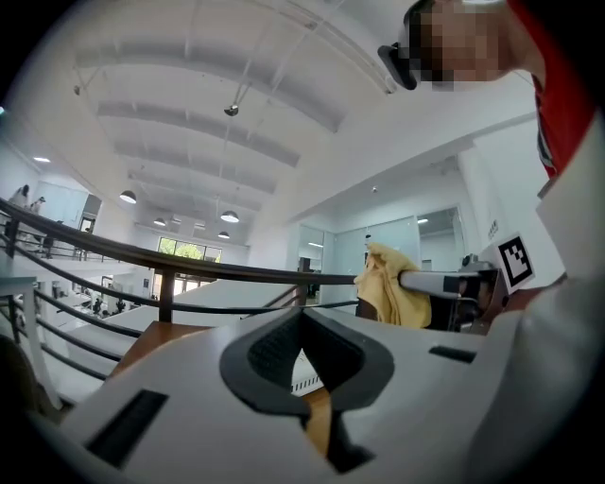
<question>Guess how far the surface at x=388, y=170 is from the lens.
[A] 1.5 m
[B] 0.8 m
[C] 0.4 m
[D] 2.9 m</question>
<answer>[A]</answer>
<question>Is the cloth located at x=388, y=285 in excess of 0.077 m from the lens?
[A] Yes
[B] No</question>
<answer>[A]</answer>
<question>Which of the surface at x=412, y=202 and the surface at x=237, y=116 is the camera farther from?
[A] the surface at x=412, y=202
[B] the surface at x=237, y=116</question>
<answer>[A]</answer>
<question>Distance of the surface at x=278, y=148 from the lens?
[A] 3.2 m
[B] 1.6 m</question>
<answer>[A]</answer>
<question>depth of the surface at x=225, y=200
[A] 5.1 m
[B] 3.6 m</question>
<answer>[A]</answer>
<question>is the surface at x=186, y=162 closer than 2.2 m to the camera
[A] No
[B] Yes</question>
<answer>[A]</answer>
<question>Give me the depth of the surface at x=306, y=209.
[A] 2.9 m
[B] 5.4 m
[C] 1.5 m
[D] 0.8 m</question>
<answer>[A]</answer>
